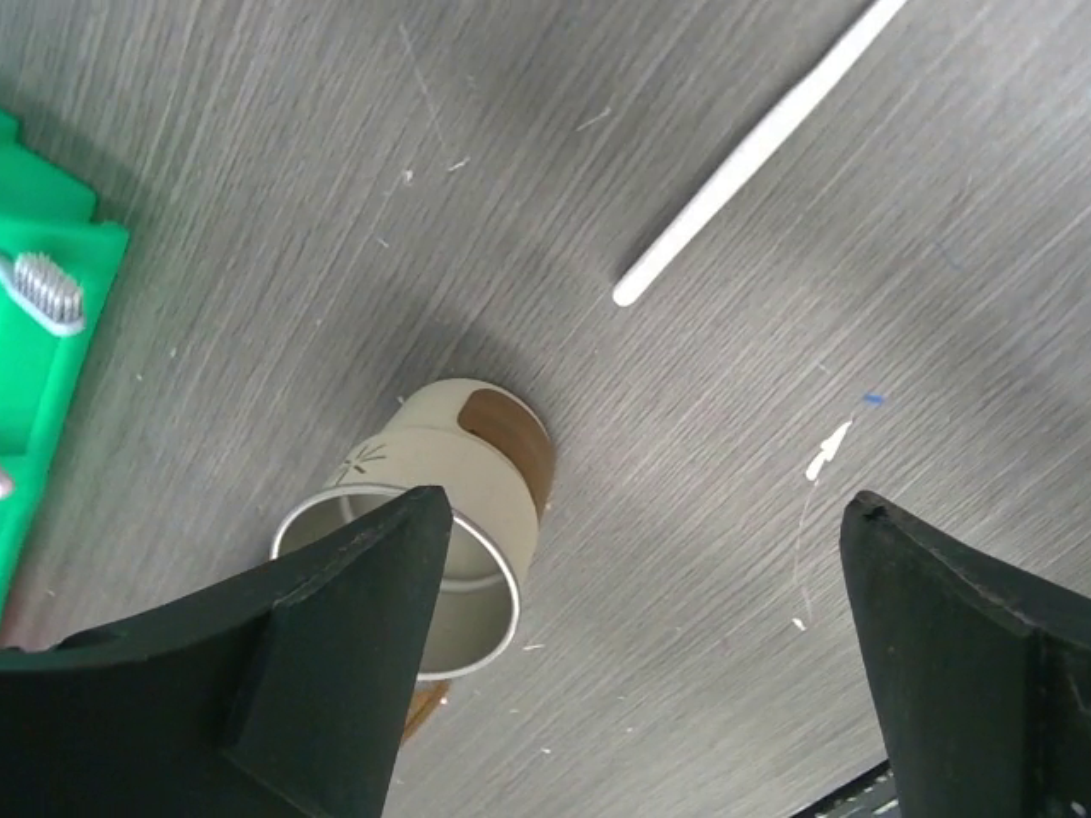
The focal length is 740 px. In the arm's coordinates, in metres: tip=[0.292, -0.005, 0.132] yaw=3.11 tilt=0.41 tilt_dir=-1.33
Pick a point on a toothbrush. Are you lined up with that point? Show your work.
Toothbrush: pixel (43, 290)
Going straight down, the gripper lands at: (684, 307)
Gap right in the picture ≈ -0.179 m
Gap up in the picture ≈ 0.020 m
Picture right, in the arm's axes = (cos(yaw), sin(yaw)) = (cos(3.11), sin(3.11)) = (-1.000, 0.032)
Picture up, in the arm's axes = (-sin(yaw), cos(yaw)) = (-0.032, -1.000)
Move = gap right × picture right + gap up × picture up = -0.179 × (-1.000, 0.032) + 0.020 × (-0.032, -1.000) = (0.178, -0.026) m
New position = tip + move = (0.292, -0.005) + (0.178, -0.026) = (0.470, -0.031) m
Distance to move = √(0.178² + (-0.026)²) = 0.180 m
Lined up (within 0.02 m)? 0.180 ≥ 0.02, so no
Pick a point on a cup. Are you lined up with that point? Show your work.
Cup: pixel (464, 442)
Going straight down, the gripper lands at: (684, 307)
Gap right in the picture ≈ -0.066 m
Gap up in the picture ≈ -0.031 m
Picture right, in the arm's axes = (cos(yaw), sin(yaw)) = (cos(3.11), sin(3.11)) = (-1.000, 0.032)
Picture up, in the arm's axes = (-sin(yaw), cos(yaw)) = (-0.032, -1.000)
Move = gap right × picture right + gap up × picture up = -0.066 × (-1.000, 0.032) + (-0.031) × (-0.032, -1.000) = (0.067, 0.029) m
New position = tip + move = (0.292, -0.005) + (0.067, 0.029) = (0.359, 0.024) m
Distance to move = √(0.067² + 0.029²) = 0.073 m
Lined up (within 0.02 m)? 0.073 ≥ 0.02, so no
